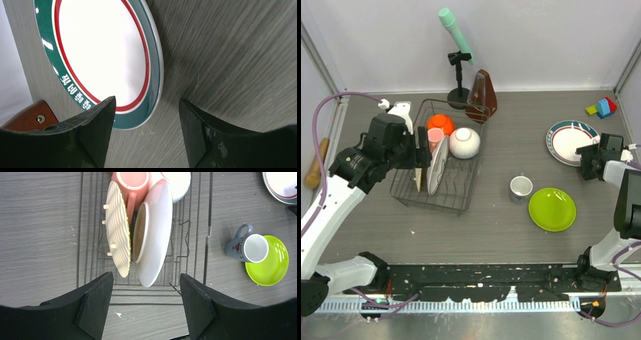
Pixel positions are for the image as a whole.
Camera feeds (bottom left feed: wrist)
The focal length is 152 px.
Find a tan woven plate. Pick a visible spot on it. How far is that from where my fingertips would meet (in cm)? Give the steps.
Where the fingertips would meet: pixel (145, 275), depth ≈ 14.9 cm
Tan woven plate: pixel (117, 234), depth ≈ 24.1 cm
Forward = object depth − fingertip depth = 24.1 − 14.9 = 9.2 cm
Right of the fingertips ≈ -4.6 cm
Down from the fingertips ≈ -5.2 cm
Distance = √(forward² + right² + down²) = √(9.2² + (-4.6)² + (-5.2)²) = 11.5 cm
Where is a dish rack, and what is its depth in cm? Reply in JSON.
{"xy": [196, 242], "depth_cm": 42.3}
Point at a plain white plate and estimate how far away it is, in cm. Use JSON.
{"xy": [155, 242], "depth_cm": 21.5}
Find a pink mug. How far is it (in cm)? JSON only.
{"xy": [132, 181], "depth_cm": 26.6}
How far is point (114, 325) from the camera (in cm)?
38.9
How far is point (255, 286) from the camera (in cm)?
46.0
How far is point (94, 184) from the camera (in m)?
0.376
